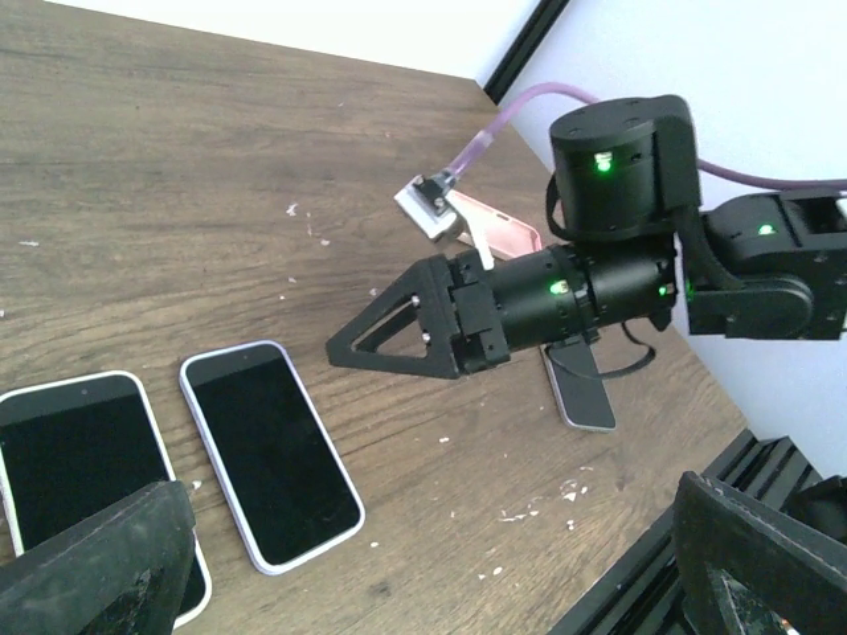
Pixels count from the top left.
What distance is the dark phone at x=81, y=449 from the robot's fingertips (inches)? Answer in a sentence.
Distance from the claw tips to the dark phone at x=81, y=449 is estimated at 10.7 inches.

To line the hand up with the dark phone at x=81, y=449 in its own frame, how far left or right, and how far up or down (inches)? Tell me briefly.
Go 7.6 inches to the left and 4.4 inches down.

